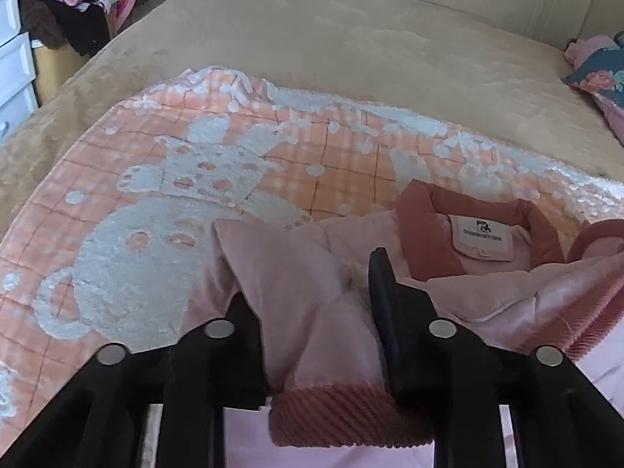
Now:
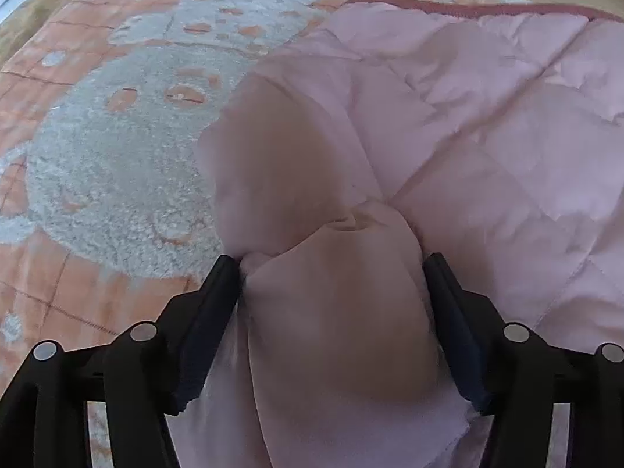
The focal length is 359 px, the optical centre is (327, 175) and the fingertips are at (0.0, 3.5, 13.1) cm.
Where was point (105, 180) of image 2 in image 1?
[137, 299]
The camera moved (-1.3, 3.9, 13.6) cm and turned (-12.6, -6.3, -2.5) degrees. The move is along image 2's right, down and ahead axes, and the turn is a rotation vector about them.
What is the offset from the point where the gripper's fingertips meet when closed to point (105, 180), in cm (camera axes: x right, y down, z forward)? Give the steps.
In image 1: (137, 299)
Lens distortion: too large to triangulate
Estimated depth ≈ 19.1 cm
Right of the camera ≈ -13.7 cm
Down from the camera ≈ 0.3 cm
From the fingertips = (right, down, depth) − fingertips = (-13.7, 0.3, 19.1) − (0.0, 3.5, 13.1) = (-13.7, -3.2, 6.0) cm
Between the fingers? no
